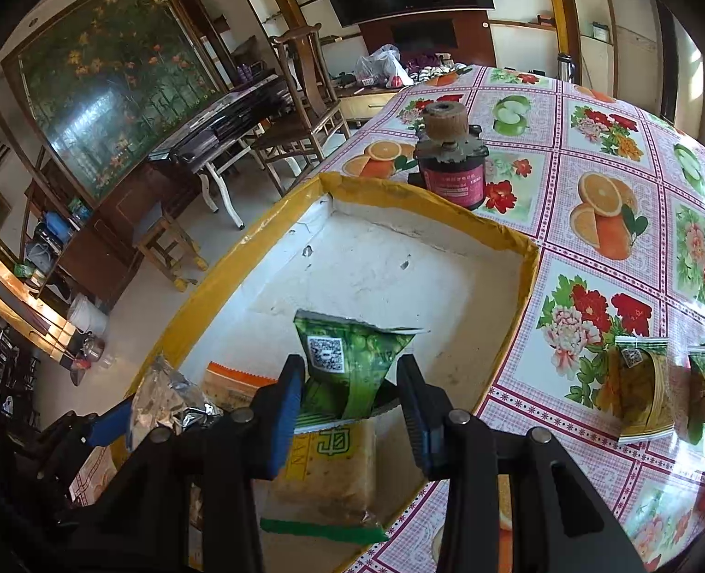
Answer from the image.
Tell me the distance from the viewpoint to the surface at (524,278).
The depth is 5.4 inches.

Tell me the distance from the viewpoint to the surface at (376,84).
The depth is 70.3 inches.

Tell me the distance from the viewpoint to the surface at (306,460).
The depth is 4.4 inches.

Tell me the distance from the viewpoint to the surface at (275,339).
The depth is 7.9 inches.

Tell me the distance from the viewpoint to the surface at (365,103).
The depth is 73.1 inches.

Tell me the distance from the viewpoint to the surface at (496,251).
The depth is 6.5 inches.

